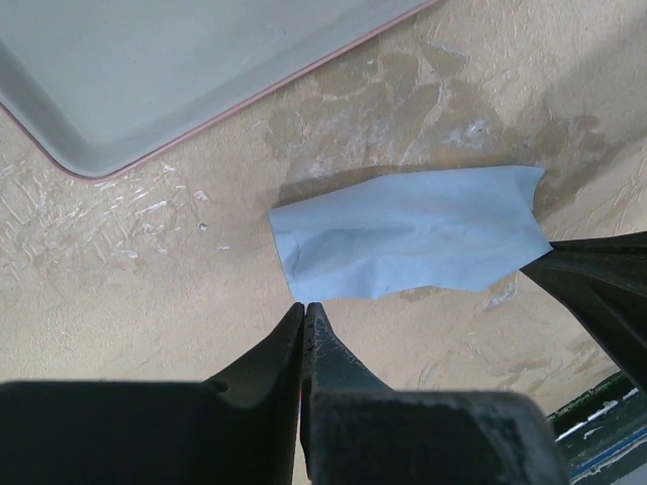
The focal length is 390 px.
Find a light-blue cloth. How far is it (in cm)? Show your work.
Position in the image: (457, 229)
Opposite edges: (276, 244), (538, 224)
Span in pixels = √((538 - 276)² + (244 - 224)²) = 263 px
Actual span ≈ 12.0 cm
Depth = focal length × actual span / span in pixels = 390 × 12.0 / 263 = 17.8 cm
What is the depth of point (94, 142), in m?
0.14
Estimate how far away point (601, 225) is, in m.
0.22
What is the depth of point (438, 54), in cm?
15.6
